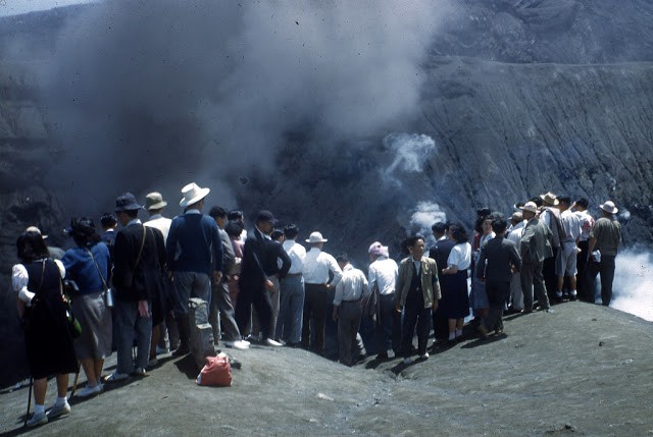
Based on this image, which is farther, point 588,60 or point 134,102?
point 588,60

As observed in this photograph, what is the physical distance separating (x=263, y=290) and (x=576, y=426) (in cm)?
540

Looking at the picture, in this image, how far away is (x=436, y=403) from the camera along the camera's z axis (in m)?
9.73

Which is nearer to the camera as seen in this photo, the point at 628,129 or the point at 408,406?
the point at 408,406

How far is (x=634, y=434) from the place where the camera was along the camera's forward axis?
7.21m

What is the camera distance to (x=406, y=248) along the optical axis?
12789 millimetres

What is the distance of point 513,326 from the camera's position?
1359 centimetres

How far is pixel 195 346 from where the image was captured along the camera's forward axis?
363 inches

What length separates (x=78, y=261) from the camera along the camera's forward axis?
859 centimetres

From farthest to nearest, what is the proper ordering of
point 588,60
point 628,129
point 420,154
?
point 588,60
point 628,129
point 420,154

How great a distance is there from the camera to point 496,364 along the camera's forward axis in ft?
38.4

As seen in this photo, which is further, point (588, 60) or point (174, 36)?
point (588, 60)

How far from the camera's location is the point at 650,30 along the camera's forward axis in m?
56.8

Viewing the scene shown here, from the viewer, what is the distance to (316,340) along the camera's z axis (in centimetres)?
1402

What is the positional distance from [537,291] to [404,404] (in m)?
5.23

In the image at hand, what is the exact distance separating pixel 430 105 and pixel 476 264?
79.1 feet

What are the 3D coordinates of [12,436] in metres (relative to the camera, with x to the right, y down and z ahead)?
(-3.02, 2.10, 7.70)

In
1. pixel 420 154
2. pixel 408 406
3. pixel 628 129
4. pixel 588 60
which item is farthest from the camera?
pixel 588 60

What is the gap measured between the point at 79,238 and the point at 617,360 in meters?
7.01

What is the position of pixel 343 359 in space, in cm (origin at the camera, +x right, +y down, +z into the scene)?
(29, 240, 1366)

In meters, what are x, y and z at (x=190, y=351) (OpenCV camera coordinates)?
(-1.65, 1.62, 9.70)

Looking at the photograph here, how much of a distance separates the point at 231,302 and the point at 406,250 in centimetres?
302

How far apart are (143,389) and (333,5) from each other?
3204 centimetres
